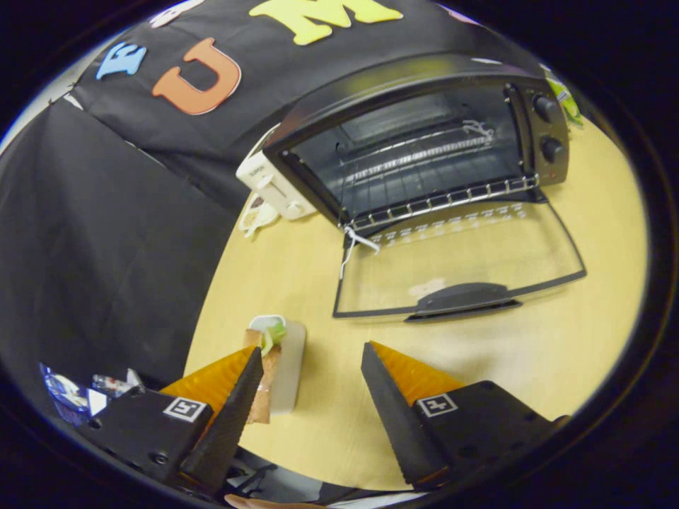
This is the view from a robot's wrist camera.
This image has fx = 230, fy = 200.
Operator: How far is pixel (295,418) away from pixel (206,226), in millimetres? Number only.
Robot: 862
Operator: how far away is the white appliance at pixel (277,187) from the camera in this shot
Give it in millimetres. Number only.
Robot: 359
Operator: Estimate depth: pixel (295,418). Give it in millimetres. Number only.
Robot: 219
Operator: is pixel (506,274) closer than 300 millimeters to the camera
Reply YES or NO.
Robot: YES
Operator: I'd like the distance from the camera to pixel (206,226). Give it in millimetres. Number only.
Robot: 824
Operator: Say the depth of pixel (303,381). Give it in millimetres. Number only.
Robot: 248
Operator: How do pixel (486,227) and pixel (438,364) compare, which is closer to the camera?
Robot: pixel (438,364)
